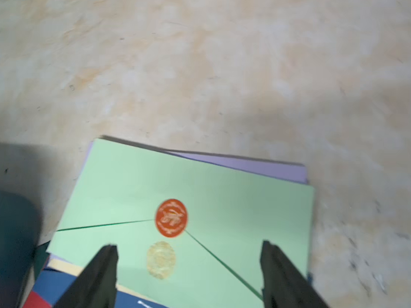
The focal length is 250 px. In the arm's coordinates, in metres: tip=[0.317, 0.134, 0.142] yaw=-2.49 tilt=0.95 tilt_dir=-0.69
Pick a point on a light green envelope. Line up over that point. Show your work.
Light green envelope: pixel (199, 181)
Where the gripper would land: (226, 253)
Error right in the image ≈ -0.020 m
Error up in the image ≈ 0.056 m
Image right, in the arm's axes = (cos(yaw), sin(yaw)) = (cos(-2.49), sin(-2.49)) = (-0.795, -0.606)
Image up, in the arm's axes = (-sin(yaw), cos(yaw)) = (0.606, -0.795)
Move = error right * image right + error up * image up = -0.020 * (-0.795, -0.606) + 0.056 * (0.606, -0.795) = (0.050, -0.032) m
New position = tip + move = (0.317, 0.134) + (0.050, -0.032) = (0.367, 0.102) m
Distance to move = sqrt(0.050^2 + (-0.032)^2) = 0.059 m
Lined up already (within 0.02 m)? 0.059 >= 0.02, so no
